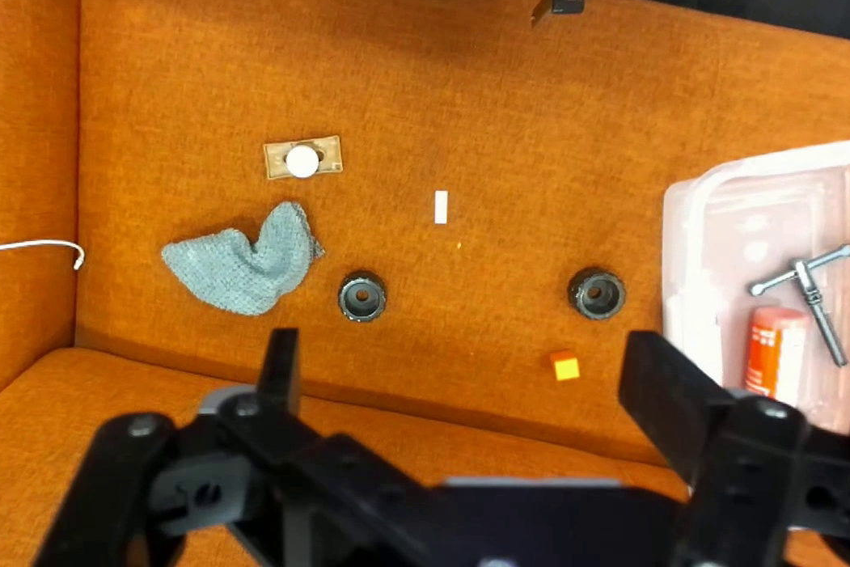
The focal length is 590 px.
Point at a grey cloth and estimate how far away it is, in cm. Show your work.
Pixel: (241, 263)
Edges: (188, 288), (312, 244)
Span in pixels = sqrt((312 - 188)^2 + (288 - 244)^2) = 132 px
Actual span: about 16.4 cm
Distance from the camera = focal length * actual span / span in pixels = 590 * 16.4 / 132 = 73.3 cm
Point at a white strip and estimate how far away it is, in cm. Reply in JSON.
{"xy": [440, 207], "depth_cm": 71.8}
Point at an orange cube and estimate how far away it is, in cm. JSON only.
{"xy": [564, 367], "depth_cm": 72.4}
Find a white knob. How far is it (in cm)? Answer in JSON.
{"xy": [303, 162], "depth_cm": 70.6}
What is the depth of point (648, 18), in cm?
65.8
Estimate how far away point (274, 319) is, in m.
0.767
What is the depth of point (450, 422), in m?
0.786
